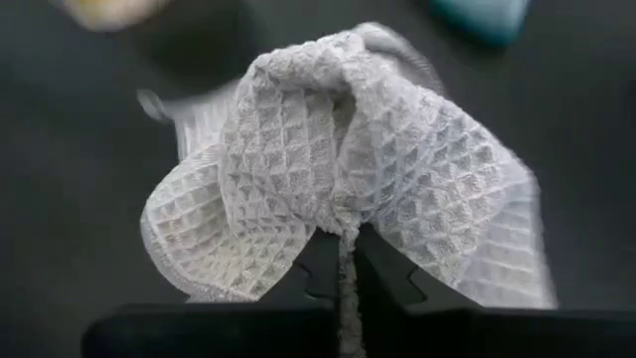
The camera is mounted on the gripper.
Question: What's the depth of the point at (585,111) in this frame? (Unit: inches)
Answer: 6.2 inches

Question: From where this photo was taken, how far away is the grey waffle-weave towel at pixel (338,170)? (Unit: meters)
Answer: 0.095 meters

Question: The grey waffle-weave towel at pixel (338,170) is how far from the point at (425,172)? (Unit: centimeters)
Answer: 2.8 centimeters

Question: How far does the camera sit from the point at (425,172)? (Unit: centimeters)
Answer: 10.0 centimeters

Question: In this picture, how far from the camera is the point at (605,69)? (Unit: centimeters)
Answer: 16.0 centimeters

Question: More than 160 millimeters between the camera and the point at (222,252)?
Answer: No

